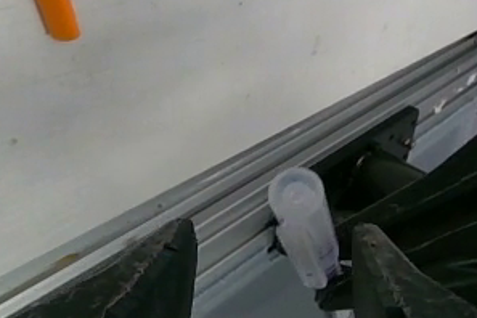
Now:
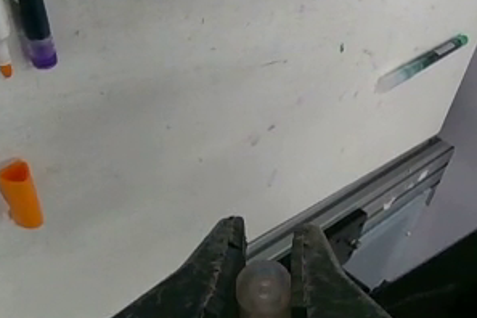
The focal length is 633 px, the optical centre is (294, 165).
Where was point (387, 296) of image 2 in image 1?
moved
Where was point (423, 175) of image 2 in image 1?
[471, 79]
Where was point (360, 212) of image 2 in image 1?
[411, 109]
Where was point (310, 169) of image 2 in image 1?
[355, 42]
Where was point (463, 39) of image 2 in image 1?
out of view
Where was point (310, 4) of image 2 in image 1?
out of view
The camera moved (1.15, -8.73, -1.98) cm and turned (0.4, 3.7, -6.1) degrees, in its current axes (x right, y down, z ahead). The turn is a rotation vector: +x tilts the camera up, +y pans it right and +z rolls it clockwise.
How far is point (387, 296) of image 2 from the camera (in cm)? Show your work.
In image 1: it moved, so can't triangulate
Depth by eye ≈ 19.6 cm
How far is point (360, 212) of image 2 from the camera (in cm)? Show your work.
In image 1: (411, 109)
Lens distortion: small
With the camera's turn undone = (411, 109) rotated by (-0.4, -3.7, 6.1) degrees = (374, 124)
Parallax in y = 124 - 212 = -88 px
Pixels from centre = 124 - 165 = -41 px
Depth = (focal length * move down - pixels from centre * move ahead) / parallax = (633 * (-8.73) - (-41) * (-1.98)) / (-88) = (-5526.09 - 81.18) / (-88) = -5607.27 / (-88) = 63.7 cm
